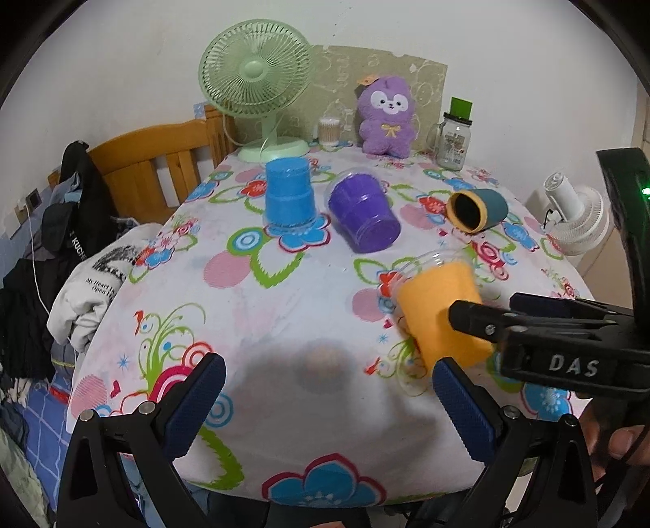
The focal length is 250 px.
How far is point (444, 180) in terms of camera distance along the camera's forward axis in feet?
1.505

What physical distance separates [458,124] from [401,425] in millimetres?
593

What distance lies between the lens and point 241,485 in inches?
4.57

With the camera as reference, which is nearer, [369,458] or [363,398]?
[369,458]

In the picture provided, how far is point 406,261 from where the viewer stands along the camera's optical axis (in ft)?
0.888

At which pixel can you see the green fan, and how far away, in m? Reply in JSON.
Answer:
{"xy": [256, 85], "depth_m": 0.331}

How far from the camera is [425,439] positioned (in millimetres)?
142

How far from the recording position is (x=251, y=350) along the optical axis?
0.192m

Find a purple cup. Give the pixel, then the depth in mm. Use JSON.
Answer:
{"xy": [364, 213], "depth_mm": 248}

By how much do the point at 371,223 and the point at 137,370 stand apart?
0.265 metres

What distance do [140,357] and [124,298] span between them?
0.093 metres

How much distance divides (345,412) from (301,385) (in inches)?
1.51

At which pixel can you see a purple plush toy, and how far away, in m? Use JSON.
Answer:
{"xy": [388, 118], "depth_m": 0.471}

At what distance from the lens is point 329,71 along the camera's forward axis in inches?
18.14

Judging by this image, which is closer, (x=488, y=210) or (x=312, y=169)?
(x=488, y=210)

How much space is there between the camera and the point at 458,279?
160 millimetres

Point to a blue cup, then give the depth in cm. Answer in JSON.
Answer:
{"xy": [289, 194], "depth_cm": 27.3}

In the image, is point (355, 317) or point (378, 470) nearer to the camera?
point (378, 470)

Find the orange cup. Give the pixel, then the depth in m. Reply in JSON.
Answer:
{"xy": [441, 313], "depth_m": 0.157}

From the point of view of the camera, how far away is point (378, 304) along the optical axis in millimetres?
227

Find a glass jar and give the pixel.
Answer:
(454,140)

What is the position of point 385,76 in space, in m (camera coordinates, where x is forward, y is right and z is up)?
(0.461, 0.149, 0.527)

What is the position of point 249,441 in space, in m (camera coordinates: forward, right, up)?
(0.140, -0.053, -0.109)
